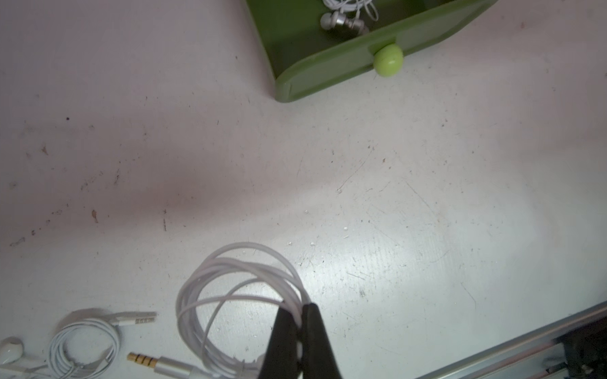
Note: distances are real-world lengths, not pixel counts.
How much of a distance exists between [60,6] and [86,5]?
1.9cm

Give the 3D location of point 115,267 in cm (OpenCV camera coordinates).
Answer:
(-16.2, 6.3, 19.9)

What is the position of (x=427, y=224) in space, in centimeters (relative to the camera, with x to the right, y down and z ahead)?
(13.1, 3.4, 23.9)

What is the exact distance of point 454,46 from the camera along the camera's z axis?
23.8cm

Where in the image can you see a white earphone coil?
[233,270]

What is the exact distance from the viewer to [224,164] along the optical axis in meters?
0.210

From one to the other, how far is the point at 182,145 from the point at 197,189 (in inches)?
1.54

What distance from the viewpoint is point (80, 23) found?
191 mm

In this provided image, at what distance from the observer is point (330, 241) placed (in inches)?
8.87

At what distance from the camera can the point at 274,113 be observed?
8.46 inches

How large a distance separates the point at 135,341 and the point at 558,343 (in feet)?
1.488

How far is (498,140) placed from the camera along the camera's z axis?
24.8 cm

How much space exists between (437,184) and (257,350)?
23.8 centimetres

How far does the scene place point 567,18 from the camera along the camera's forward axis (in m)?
0.257

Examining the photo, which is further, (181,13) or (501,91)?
(501,91)

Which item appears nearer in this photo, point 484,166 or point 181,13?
point 181,13

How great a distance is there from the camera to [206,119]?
207 mm
